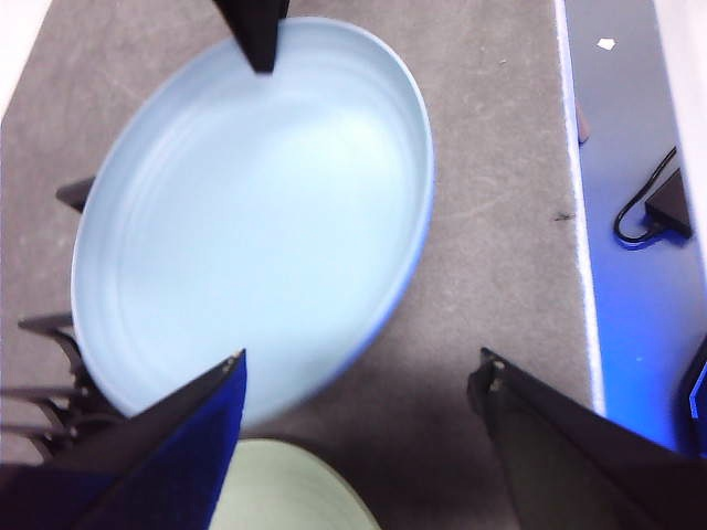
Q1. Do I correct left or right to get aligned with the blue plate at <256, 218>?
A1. left

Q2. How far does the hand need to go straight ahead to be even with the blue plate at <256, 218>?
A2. around 132 millimeters

